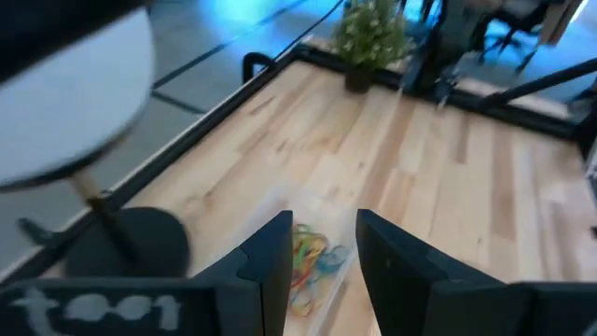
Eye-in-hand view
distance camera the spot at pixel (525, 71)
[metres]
Around 2.863m.
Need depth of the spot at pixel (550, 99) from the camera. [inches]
Around 32.4in.
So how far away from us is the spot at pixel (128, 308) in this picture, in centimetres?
Around 3.5cm.
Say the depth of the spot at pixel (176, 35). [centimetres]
Around 301.8cm.
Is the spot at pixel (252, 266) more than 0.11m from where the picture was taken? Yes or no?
No.
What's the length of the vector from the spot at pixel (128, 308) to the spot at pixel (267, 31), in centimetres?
Around 362.7cm.
